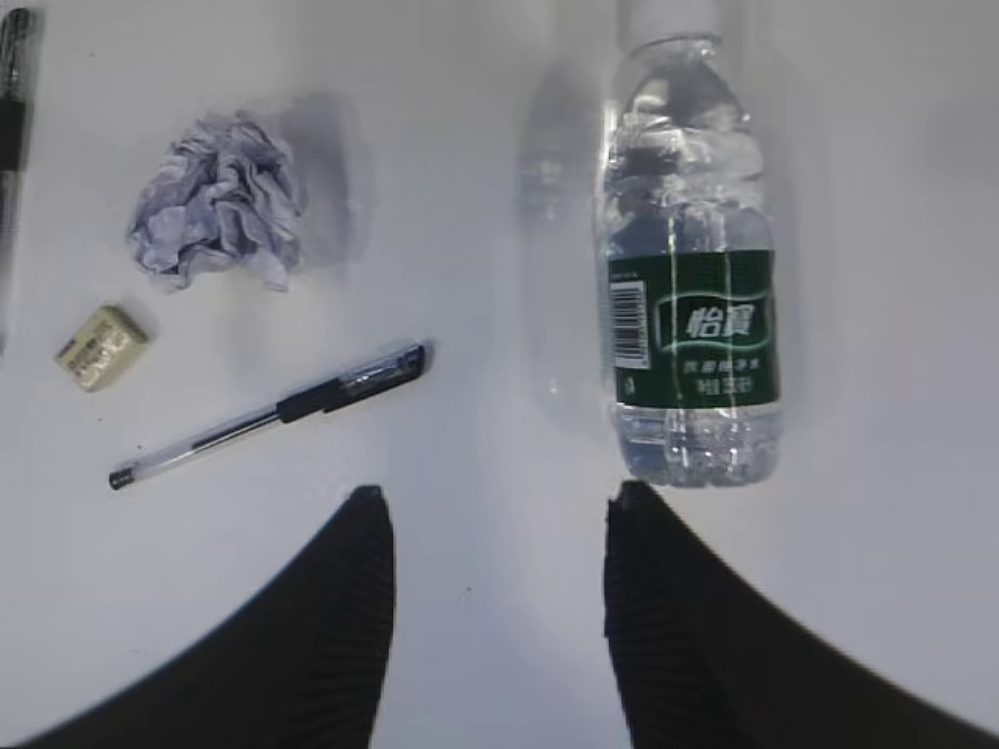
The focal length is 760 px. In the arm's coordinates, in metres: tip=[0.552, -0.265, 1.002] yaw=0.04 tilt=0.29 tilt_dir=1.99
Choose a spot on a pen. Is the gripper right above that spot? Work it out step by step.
Pen: pixel (391, 373)
Spot straight below the gripper: (542, 329)
Error right in the image ≈ -0.064 m
Error up in the image ≈ -0.018 m
Image right, in the arm's axes = (cos(yaw), sin(yaw)) = (cos(0.04), sin(0.04)) = (0.999, 0.040)
Image up, in the arm's axes = (-sin(yaw), cos(yaw)) = (-0.040, 0.999)
Move = error right * image right + error up * image up = -0.064 * (0.999, 0.040) + (-0.018) * (-0.040, 0.999) = (-0.063, -0.021) m
New position = tip + move = (0.552, -0.265) + (-0.063, -0.021) = (0.489, -0.286) m
Distance to move = sqrt((-0.063)^2 + (-0.021)^2) = 0.066 m
Lined up (within 0.02 m)? 0.066 >= 0.02, so no
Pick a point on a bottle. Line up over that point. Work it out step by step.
Bottle: pixel (681, 219)
Spot straight below the gripper: (542, 329)
Error right in the image ≈ 0.050 m
Error up in the image ≈ 0.046 m
Image right, in the arm's axes = (cos(yaw), sin(yaw)) = (cos(0.04), sin(0.04)) = (0.999, 0.040)
Image up, in the arm's axes = (-sin(yaw), cos(yaw)) = (-0.040, 0.999)
Move = error right * image right + error up * image up = 0.050 * (0.999, 0.040) + 0.046 * (-0.040, 0.999) = (0.048, 0.048) m
New position = tip + move = (0.552, -0.265) + (0.048, 0.048) = (0.600, -0.217) m
Distance to move = sqrt(0.048^2 + 0.048^2) = 0.068 m
Lined up before the move (within 0.02 m)? 0.068 >= 0.02, so no
